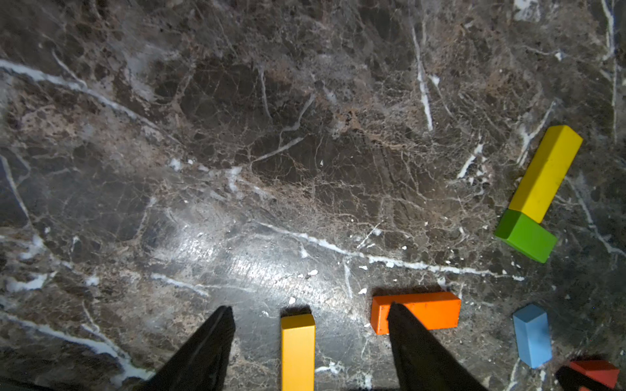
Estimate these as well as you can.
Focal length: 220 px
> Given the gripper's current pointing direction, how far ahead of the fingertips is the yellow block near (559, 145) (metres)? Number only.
0.149
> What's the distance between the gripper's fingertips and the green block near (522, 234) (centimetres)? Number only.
25.0
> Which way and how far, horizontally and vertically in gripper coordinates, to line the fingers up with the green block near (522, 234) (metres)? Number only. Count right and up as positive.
[0.216, -0.049]
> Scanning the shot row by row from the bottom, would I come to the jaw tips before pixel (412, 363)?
no
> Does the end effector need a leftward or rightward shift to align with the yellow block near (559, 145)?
right
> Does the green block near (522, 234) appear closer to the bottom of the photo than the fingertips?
no
